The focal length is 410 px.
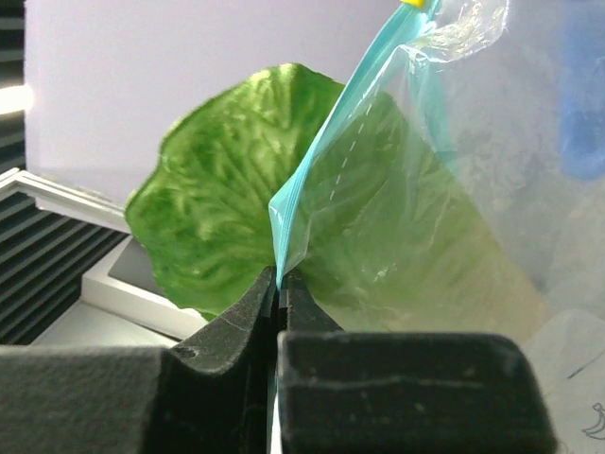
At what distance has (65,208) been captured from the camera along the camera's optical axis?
0.854m

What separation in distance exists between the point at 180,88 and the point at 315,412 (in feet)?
2.440

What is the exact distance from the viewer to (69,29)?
2.262 ft

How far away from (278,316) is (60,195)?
0.896 meters

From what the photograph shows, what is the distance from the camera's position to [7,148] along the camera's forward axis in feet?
7.688

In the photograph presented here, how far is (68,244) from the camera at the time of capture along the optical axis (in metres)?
3.193

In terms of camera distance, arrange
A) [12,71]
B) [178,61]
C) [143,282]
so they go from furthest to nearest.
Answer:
1. [12,71]
2. [143,282]
3. [178,61]

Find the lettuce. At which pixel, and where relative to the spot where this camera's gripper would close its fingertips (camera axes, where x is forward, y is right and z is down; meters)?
[231, 209], offset (-0.001, -0.019, -0.024)

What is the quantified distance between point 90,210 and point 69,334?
9.524 feet

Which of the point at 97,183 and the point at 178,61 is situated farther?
the point at 97,183

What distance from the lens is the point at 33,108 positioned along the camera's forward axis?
2.556 feet

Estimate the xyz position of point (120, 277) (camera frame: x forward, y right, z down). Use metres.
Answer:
(1.002, -0.448, 0.124)

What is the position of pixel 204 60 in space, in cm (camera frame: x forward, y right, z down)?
(66.6, -16.0, -27.3)

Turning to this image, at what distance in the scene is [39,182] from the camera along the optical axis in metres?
0.840

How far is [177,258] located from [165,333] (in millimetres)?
3589

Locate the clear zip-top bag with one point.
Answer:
[495, 189]

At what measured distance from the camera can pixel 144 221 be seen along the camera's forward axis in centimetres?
15.0

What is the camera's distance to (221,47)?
65.0 cm

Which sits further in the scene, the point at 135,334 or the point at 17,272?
the point at 135,334
